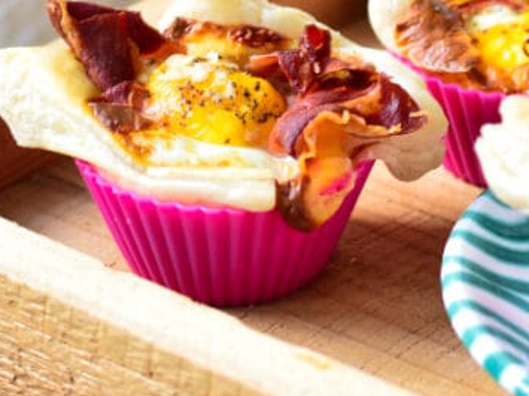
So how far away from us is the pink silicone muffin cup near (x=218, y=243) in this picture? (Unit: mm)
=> Roughly 658 mm
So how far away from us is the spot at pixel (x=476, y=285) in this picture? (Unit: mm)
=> Roughly 647 mm
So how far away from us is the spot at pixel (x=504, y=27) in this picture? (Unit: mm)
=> Roughly 719 mm
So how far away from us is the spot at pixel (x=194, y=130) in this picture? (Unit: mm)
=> Roughly 656 mm
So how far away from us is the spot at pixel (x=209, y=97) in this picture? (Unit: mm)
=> Roughly 658 mm
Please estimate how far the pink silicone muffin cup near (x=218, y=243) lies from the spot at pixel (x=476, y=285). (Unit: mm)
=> Roughly 60 mm
